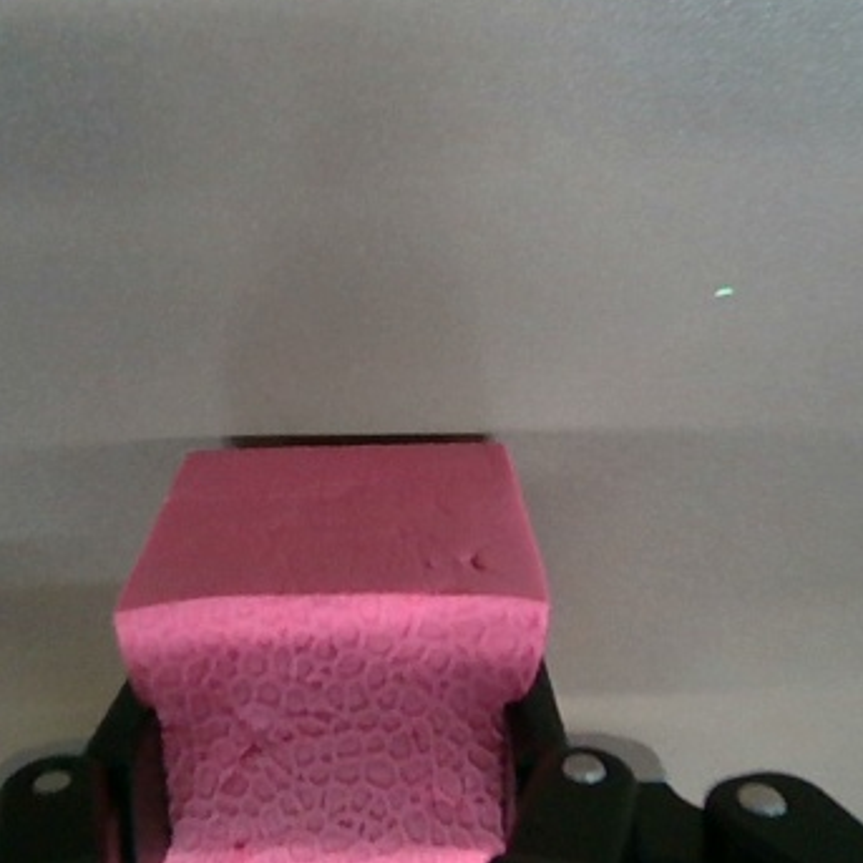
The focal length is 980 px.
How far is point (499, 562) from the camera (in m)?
0.138
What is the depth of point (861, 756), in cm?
21.0
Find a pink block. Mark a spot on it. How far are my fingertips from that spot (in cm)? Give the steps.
Where the fingertips would meet: pixel (342, 683), depth ≈ 16.4 cm
Pink block: pixel (330, 620), depth ≈ 12.8 cm
Ahead = object depth - fingertip depth = 12.8 - 16.4 = -3.6 cm
Right of the fingertips ≈ 0.1 cm
Down from the fingertips ≈ -2.1 cm
Distance = √(ahead² + right² + down²) = √((-3.6)² + 0.1² + (-2.1)²) = 4.2 cm
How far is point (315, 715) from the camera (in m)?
0.130
